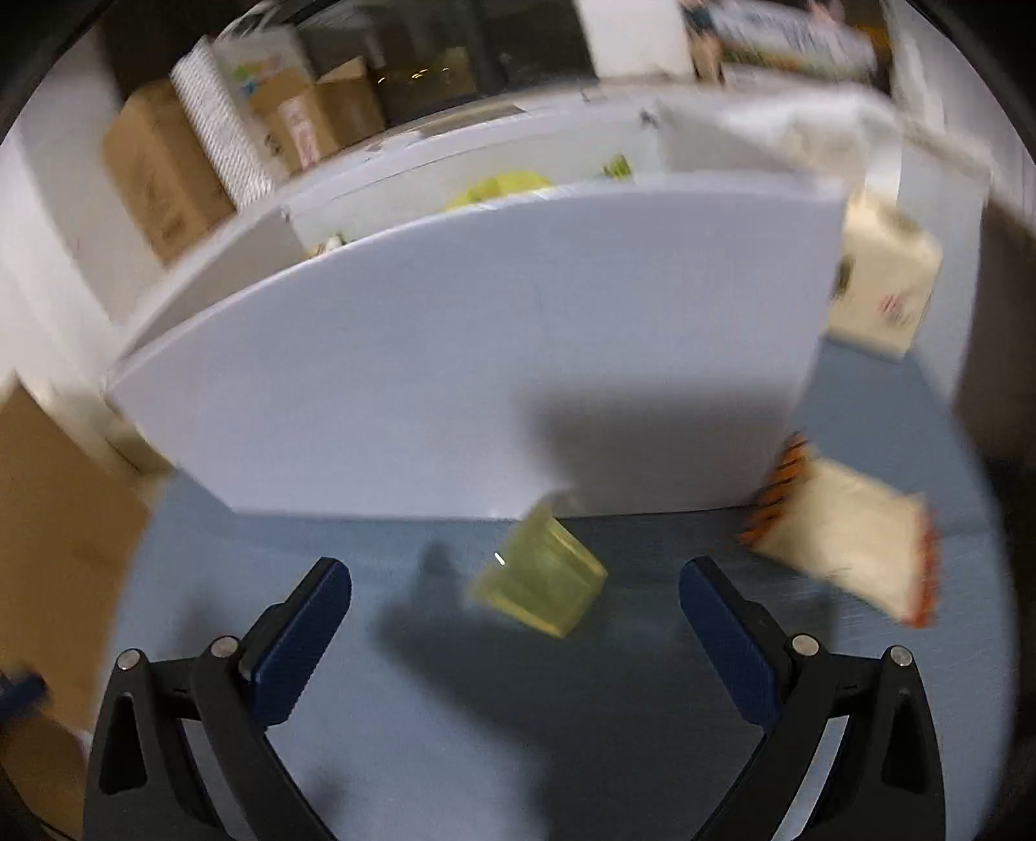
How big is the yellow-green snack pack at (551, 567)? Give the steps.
Physical size ≈ 3.2 cm
Edges: (512, 618), (575, 537)
Size in pixels = sqrt((575 - 512)^2 + (618 - 537)^2) = 103 px
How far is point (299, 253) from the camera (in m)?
0.264
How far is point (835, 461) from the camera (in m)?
0.133
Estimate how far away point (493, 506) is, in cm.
14.2
